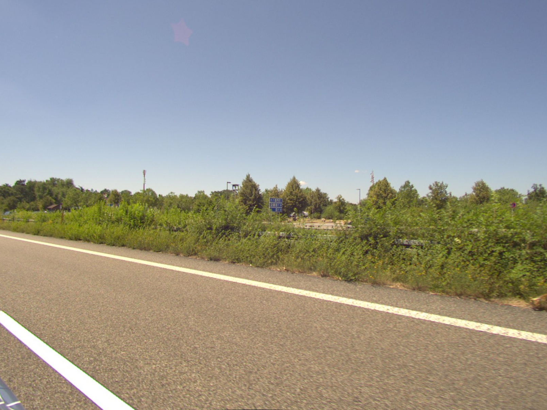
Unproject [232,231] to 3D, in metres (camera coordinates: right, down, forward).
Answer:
(-1.32, 0.81, 10.92)

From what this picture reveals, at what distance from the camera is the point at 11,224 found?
23934 millimetres

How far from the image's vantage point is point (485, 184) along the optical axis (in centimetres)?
6131

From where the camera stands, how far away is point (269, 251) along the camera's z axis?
29.7 ft

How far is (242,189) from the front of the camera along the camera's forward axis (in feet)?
207

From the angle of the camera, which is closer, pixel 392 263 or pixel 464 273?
pixel 464 273

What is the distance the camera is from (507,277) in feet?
18.9

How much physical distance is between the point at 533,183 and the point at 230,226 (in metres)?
52.3

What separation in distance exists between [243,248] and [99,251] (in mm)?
5698

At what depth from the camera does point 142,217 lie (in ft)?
46.9

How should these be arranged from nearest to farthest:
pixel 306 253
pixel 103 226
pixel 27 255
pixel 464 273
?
pixel 464 273, pixel 306 253, pixel 27 255, pixel 103 226

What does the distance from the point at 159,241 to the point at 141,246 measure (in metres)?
0.66

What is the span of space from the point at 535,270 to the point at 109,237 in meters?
13.8

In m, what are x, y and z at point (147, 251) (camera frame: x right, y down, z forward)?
(-4.38, 1.58, 11.64)

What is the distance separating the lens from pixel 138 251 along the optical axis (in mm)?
11654

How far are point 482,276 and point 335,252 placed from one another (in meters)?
2.93

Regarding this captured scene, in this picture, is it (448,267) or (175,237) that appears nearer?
(448,267)

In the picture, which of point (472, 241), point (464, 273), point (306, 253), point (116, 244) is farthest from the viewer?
point (116, 244)

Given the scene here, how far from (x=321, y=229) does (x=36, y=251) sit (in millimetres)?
10079

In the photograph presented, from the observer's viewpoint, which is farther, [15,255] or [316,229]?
[15,255]

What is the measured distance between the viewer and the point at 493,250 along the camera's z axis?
6.42 meters

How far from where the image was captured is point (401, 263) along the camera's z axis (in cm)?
715

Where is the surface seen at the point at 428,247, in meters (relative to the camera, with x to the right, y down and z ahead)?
(3.22, 0.86, 7.30)
